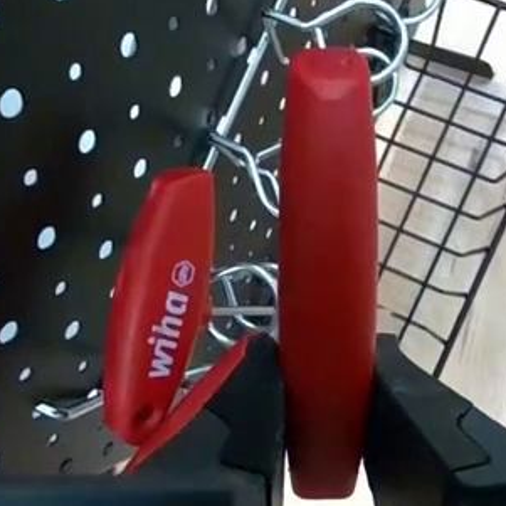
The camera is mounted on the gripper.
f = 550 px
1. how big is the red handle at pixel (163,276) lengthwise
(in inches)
I'd say 2.8 inches.
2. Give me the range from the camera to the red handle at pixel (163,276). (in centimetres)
About 13.5 centimetres from the camera.
